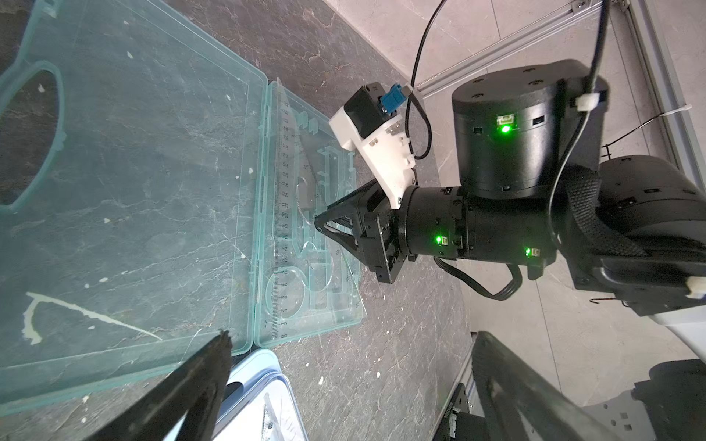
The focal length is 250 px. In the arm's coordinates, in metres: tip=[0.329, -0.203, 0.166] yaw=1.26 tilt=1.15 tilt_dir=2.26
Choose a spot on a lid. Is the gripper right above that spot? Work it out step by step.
Lid: pixel (126, 228)
Spot straight below the gripper: (196, 338)
Gap right in the picture ≈ -0.059 m
Gap up in the picture ≈ 0.063 m
Picture right, in the arm's axes = (cos(yaw), sin(yaw)) = (cos(1.26), sin(1.26)) = (0.306, 0.952)
Picture up, in the arm's axes = (-sin(yaw), cos(yaw)) = (-0.952, 0.306)
Move = gap right × picture right + gap up × picture up = -0.059 × (0.306, 0.952) + 0.063 × (-0.952, 0.306) = (-0.078, -0.037) m
New position = tip + move = (0.329, -0.203) + (-0.078, -0.037) = (0.251, -0.240) m
Distance to move = √((-0.078)² + (-0.037)²) = 0.086 m
Lined up (within 0.02 m)? 0.086 ≥ 0.02, so no
